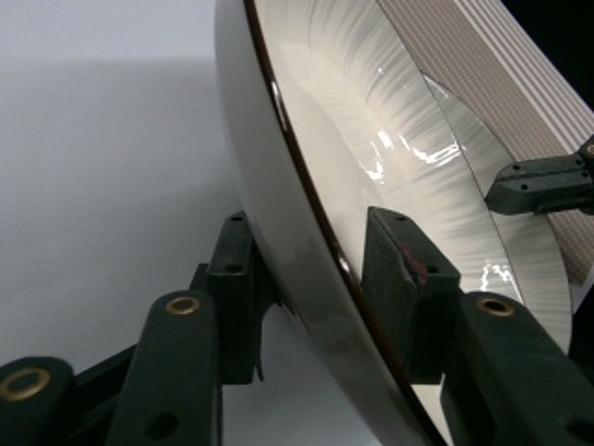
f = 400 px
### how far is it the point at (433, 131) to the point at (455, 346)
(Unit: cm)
about 18.9 centimetres

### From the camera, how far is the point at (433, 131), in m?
about 0.237 metres

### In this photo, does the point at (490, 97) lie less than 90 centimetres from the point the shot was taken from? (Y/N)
Y

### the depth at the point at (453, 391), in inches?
about 2.8 inches

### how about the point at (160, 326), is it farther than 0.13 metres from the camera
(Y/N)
N

